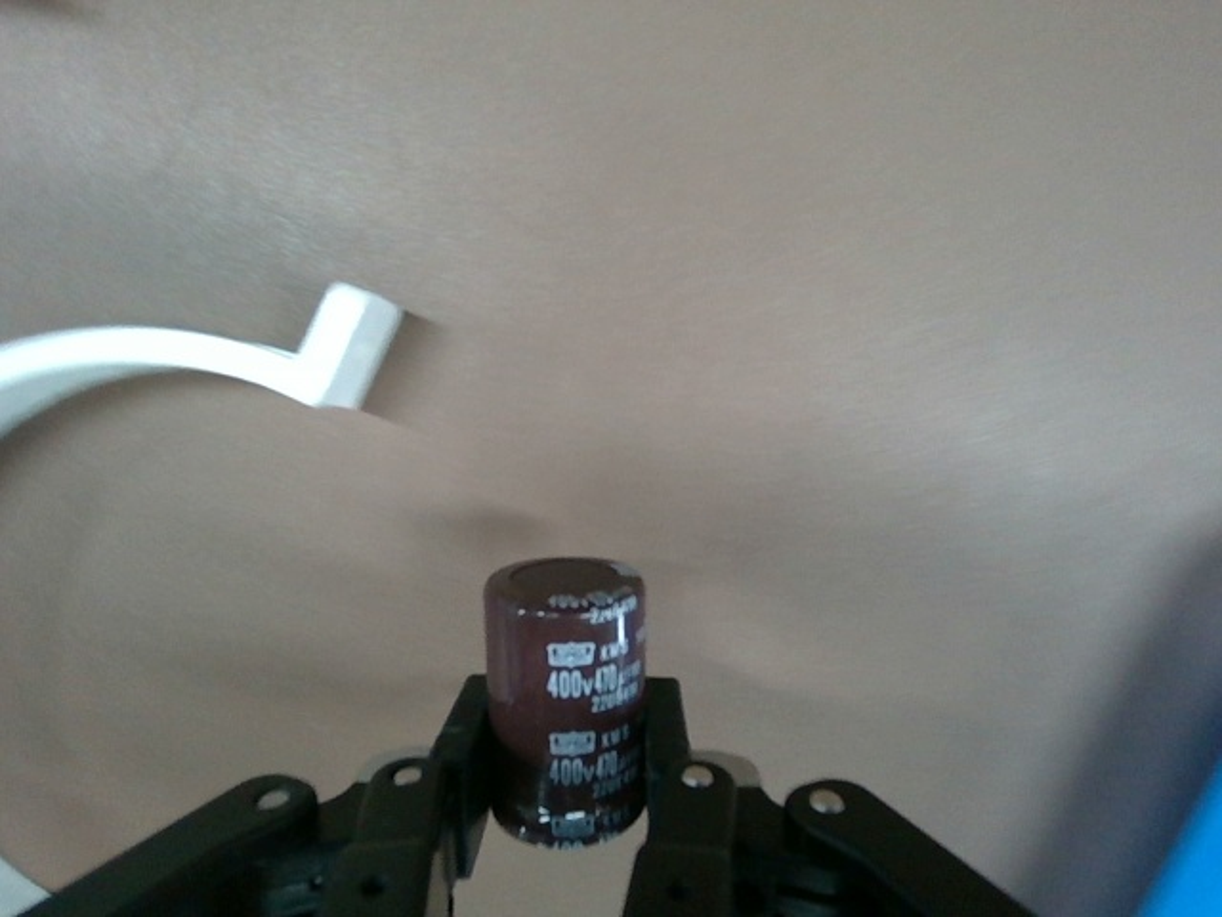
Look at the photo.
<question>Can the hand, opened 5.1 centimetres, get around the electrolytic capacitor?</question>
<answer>yes</answer>
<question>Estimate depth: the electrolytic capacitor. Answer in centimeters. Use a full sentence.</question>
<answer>The estimated depth of the electrolytic capacitor from the camera is 12.7 centimetres.</answer>
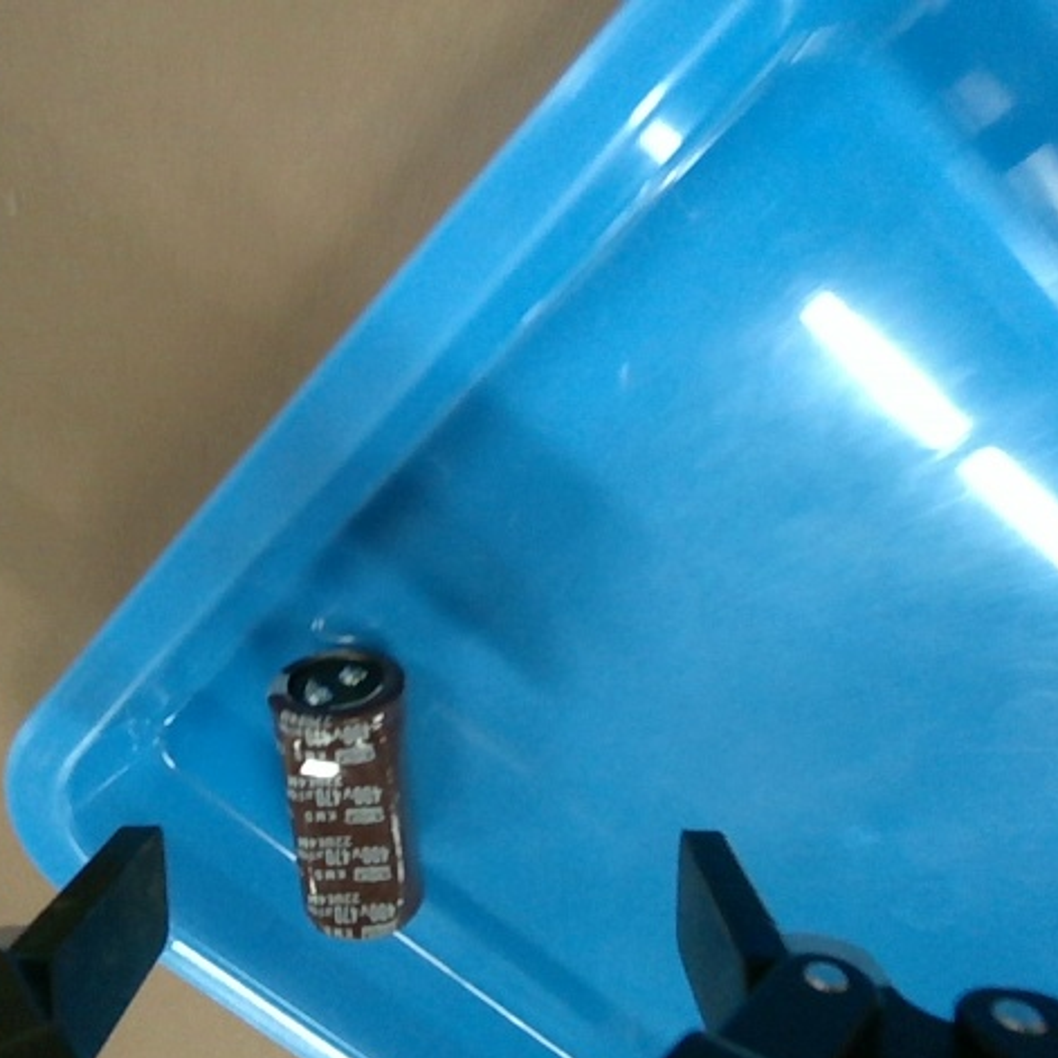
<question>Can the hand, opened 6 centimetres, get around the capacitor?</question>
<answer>yes</answer>
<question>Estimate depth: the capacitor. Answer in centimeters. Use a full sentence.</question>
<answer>The estimated depth of the capacitor from the camera is 19.1 centimetres.</answer>
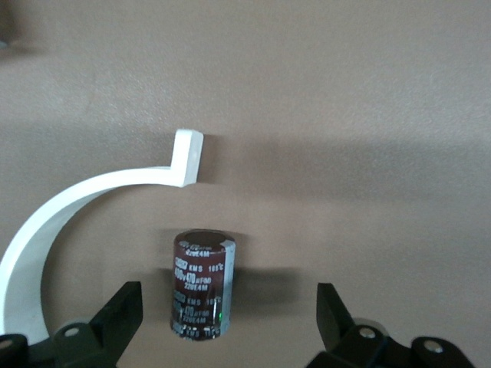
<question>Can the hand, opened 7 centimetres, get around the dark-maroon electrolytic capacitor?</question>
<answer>yes</answer>
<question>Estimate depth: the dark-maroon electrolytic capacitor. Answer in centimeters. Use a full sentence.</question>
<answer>The estimated depth of the dark-maroon electrolytic capacitor from the camera is 13.5 centimetres.</answer>
